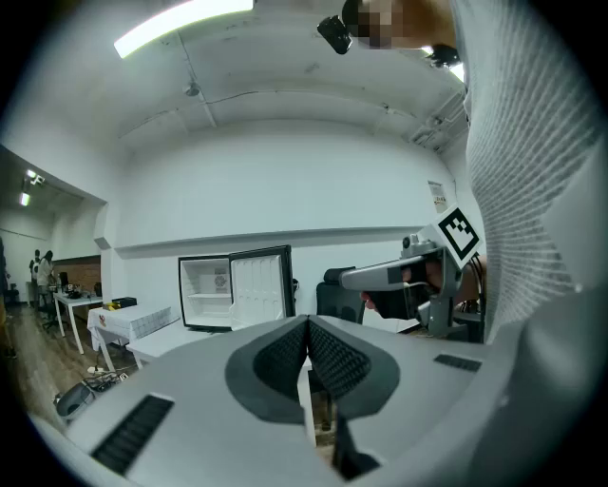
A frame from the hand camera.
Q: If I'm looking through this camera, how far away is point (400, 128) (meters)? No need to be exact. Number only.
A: 1.7
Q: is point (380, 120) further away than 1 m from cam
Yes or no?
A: Yes
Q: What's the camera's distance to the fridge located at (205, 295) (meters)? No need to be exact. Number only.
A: 0.8
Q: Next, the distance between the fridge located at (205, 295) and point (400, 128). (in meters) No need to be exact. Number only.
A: 3.3
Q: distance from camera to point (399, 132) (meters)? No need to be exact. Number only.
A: 1.8
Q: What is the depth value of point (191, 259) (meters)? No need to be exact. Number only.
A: 0.8
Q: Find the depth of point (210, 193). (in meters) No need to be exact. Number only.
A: 1.3
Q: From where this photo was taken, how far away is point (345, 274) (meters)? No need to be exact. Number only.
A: 0.2
